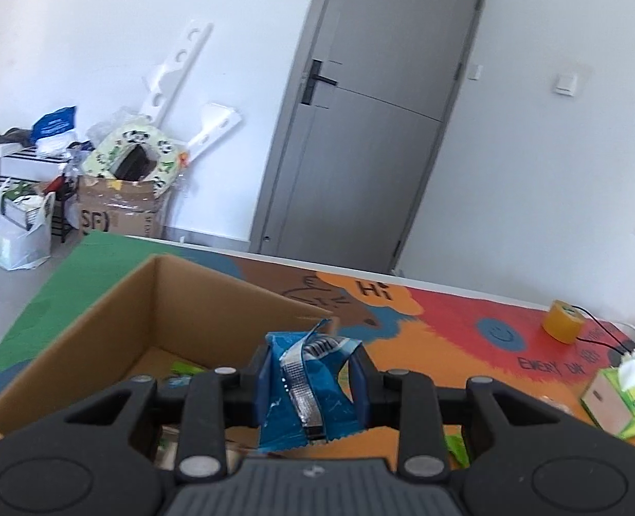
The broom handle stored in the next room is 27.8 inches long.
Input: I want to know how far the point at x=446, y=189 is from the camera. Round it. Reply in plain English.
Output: The point at x=446, y=189 is at a depth of 1.8 m.
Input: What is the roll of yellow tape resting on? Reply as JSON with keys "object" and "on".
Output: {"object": "roll of yellow tape", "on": "colorful table mat"}
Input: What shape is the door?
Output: The door is rectangular.
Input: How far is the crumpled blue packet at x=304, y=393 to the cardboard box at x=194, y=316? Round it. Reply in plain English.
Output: The distance of the crumpled blue packet at x=304, y=393 from the cardboard box at x=194, y=316 is about 0.2 m.
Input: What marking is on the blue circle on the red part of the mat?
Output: It has a simple smiley face drawn on it.
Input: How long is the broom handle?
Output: 27.8 inches
